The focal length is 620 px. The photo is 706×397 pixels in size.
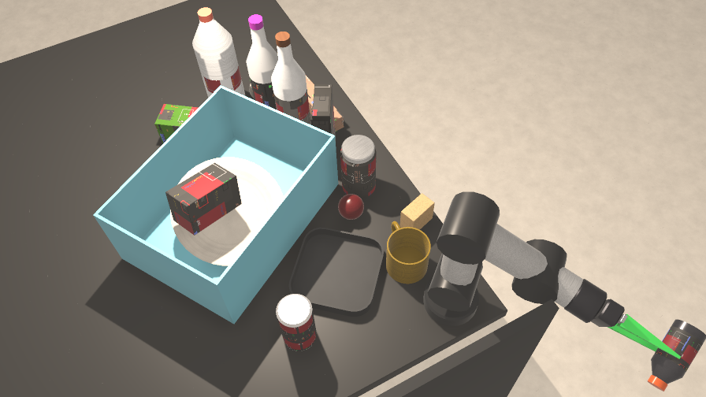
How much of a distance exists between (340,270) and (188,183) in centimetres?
35.8

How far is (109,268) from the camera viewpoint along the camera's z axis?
1.314 metres

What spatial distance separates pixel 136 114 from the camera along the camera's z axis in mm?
1567

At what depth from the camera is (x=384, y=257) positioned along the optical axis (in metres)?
1.315

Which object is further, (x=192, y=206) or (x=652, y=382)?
(x=192, y=206)

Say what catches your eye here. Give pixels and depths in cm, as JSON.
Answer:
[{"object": "jar", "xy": [358, 165], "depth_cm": 130.1}, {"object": "mug", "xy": [407, 251], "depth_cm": 131.7}, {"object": "bottle", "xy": [216, 55], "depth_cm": 135.3}]

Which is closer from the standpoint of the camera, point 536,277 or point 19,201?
point 536,277

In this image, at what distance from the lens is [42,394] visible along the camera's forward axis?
1162mm

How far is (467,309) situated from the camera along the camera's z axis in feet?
3.950

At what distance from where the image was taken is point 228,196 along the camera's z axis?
1.270 meters

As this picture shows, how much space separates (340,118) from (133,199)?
20.33 inches

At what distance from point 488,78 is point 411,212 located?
1.742 meters

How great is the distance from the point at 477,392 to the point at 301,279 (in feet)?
1.401

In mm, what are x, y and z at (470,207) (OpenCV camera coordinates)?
(189, 15, 997)

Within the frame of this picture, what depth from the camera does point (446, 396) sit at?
1.147 meters

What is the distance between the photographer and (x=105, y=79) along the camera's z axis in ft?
5.386

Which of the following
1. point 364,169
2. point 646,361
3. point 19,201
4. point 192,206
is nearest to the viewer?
point 192,206

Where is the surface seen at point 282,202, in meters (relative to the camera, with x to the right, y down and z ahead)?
(-0.136, 0.007, 1.196)
